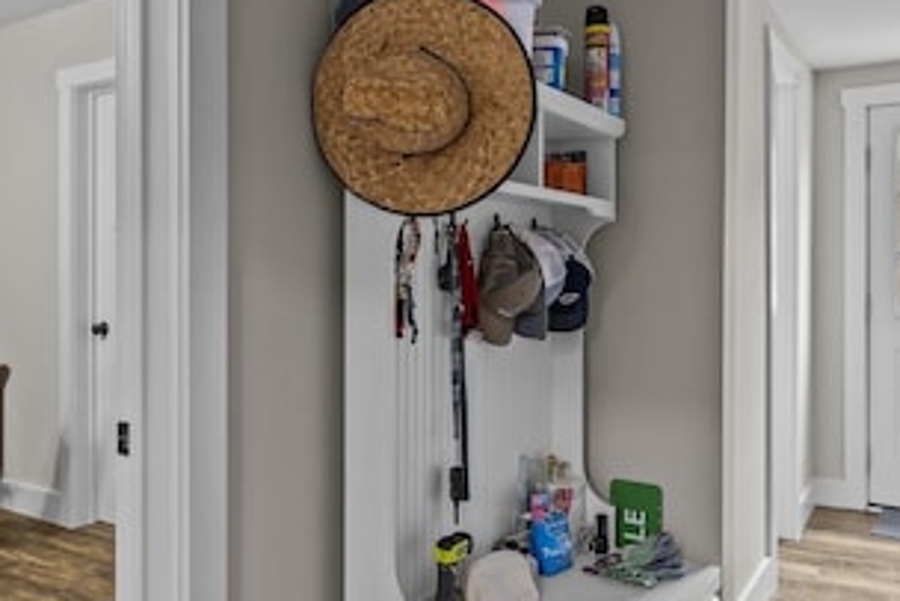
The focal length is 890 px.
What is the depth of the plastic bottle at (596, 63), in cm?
227.9
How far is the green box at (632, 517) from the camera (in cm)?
235.5
